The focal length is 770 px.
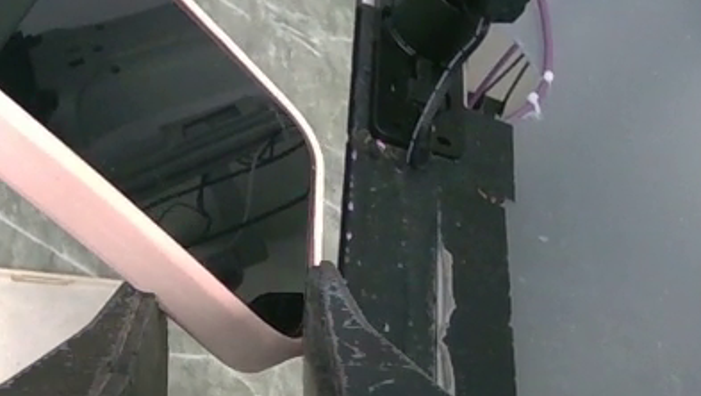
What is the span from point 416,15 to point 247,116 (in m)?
0.398

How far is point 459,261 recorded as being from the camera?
494 millimetres

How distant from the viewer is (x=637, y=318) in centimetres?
54.5

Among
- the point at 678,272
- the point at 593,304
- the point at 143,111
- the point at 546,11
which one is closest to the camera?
the point at 143,111

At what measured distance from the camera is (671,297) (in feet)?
1.869

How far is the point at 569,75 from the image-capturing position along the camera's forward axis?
636mm

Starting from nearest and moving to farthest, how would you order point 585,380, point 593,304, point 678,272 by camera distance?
1. point 585,380
2. point 593,304
3. point 678,272

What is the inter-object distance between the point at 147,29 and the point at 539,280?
1.383 feet

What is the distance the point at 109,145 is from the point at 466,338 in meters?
0.375

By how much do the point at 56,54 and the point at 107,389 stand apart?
62 mm

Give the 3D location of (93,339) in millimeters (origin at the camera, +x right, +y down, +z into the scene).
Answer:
(-34, 19, 99)

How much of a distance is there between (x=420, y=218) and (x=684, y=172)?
0.876 feet

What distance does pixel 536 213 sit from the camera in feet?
1.799

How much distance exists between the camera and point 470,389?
0.454 meters

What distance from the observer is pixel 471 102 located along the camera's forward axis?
0.568m

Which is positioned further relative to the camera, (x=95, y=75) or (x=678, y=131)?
(x=678, y=131)

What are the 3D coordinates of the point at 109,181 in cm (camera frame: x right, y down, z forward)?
(-3.9, -0.3, 12.0)

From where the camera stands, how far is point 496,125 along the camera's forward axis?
56.7 centimetres

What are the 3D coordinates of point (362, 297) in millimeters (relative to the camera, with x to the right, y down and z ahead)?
(6, 58, 456)

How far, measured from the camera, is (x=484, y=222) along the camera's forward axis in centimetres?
52.0

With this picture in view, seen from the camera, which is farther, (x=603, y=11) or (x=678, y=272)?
(x=603, y=11)

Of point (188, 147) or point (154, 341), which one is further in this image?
point (188, 147)

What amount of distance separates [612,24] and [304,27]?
0.308 meters
